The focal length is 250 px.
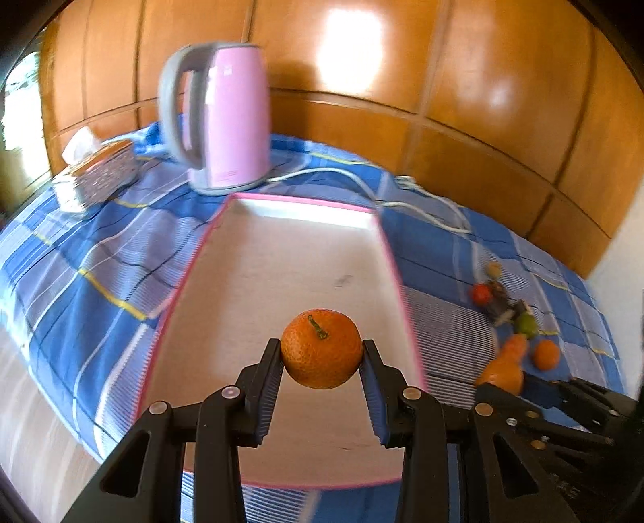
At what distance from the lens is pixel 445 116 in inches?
14.45

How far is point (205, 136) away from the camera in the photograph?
273 millimetres

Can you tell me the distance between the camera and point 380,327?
0.218 meters

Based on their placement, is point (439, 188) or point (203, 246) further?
point (439, 188)

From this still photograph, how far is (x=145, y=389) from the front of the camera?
0.116 metres

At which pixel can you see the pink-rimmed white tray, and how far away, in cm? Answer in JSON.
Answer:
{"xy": [282, 250], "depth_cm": 27.0}

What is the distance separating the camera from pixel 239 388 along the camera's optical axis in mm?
77

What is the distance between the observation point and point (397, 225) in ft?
1.109

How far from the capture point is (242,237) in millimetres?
273

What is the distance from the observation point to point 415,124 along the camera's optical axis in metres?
0.403

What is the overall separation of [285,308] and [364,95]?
1.448ft

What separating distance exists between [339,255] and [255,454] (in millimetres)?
215

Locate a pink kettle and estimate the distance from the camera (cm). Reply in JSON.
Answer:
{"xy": [226, 117], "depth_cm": 26.5}

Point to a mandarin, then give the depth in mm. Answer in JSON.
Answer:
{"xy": [321, 348], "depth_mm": 100}

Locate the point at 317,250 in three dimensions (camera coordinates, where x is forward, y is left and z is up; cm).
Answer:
(27.8, 0.3, 3.4)

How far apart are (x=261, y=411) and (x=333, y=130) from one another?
52.1cm

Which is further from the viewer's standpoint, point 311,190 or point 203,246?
point 311,190

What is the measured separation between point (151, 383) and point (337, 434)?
130 millimetres

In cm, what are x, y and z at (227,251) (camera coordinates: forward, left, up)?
(25.1, 9.9, 3.1)

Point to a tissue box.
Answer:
(97,169)

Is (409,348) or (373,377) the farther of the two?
(409,348)
